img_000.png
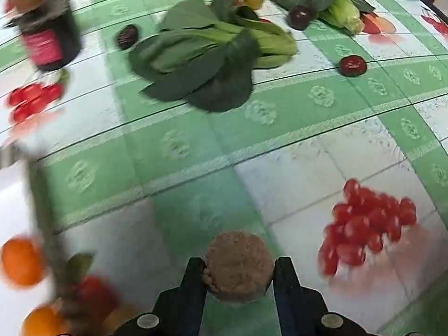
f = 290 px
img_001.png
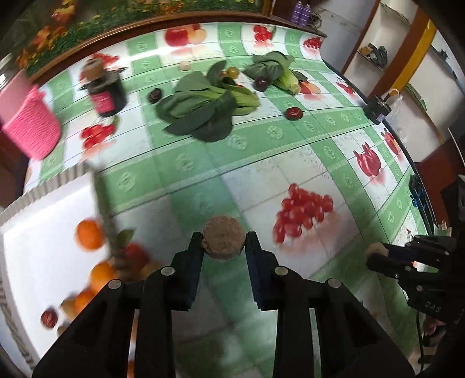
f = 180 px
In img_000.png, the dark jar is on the left.
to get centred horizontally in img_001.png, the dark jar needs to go right.
